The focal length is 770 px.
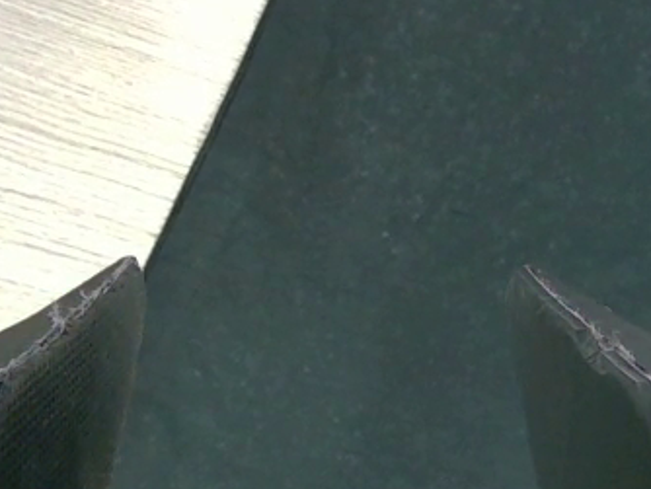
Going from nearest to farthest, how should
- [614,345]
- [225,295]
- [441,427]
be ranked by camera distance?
1. [614,345]
2. [225,295]
3. [441,427]

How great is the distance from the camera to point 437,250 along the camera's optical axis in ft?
1.05

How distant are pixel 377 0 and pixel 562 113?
0.09 meters

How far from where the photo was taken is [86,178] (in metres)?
0.29

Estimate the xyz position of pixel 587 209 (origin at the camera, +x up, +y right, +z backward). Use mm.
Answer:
(15, 113, -327)

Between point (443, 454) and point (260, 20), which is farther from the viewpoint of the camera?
point (443, 454)

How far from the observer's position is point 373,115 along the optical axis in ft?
1.00

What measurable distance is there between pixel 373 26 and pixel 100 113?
0.11 metres

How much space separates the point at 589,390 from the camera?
10.4cm

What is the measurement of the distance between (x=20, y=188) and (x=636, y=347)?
0.25m

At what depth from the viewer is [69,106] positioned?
28.8cm

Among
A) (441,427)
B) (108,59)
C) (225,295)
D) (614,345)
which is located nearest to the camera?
(614,345)

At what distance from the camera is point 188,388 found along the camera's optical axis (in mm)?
316

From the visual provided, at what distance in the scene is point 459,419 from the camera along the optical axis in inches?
13.26

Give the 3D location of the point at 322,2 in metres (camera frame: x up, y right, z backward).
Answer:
(0.095, -0.001, -0.294)

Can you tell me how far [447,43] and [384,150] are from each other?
50mm

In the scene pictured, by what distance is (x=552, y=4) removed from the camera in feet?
1.01

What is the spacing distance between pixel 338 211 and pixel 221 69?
2.87 inches

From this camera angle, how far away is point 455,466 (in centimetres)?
34.2

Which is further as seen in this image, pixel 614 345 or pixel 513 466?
pixel 513 466

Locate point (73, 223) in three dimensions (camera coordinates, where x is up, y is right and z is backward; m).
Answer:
(0.009, -0.097, -0.297)

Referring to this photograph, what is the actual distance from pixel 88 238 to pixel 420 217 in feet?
0.43

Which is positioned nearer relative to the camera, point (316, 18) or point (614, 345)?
point (614, 345)
